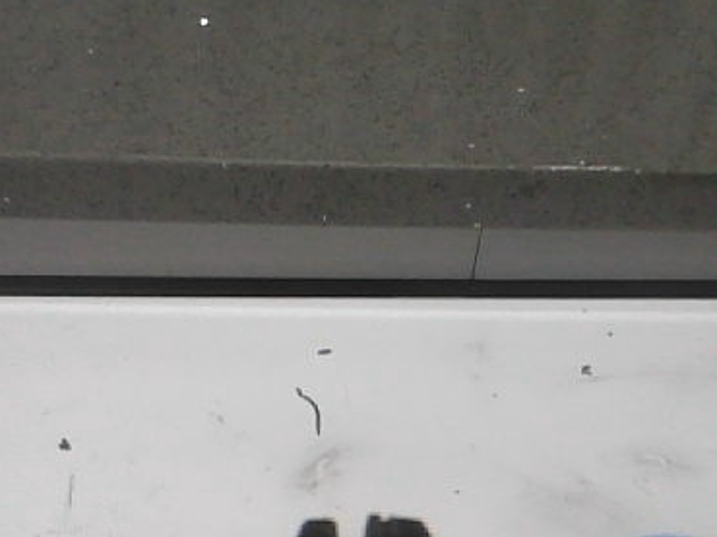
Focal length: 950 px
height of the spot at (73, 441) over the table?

0 mm

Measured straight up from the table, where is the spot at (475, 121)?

95 mm

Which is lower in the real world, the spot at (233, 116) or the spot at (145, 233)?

the spot at (145, 233)

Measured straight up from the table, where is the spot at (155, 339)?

0 mm

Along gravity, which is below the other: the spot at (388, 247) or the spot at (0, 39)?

the spot at (388, 247)

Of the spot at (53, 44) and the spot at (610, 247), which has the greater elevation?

the spot at (53, 44)

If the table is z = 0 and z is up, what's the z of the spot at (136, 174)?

86 mm

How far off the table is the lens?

372 mm

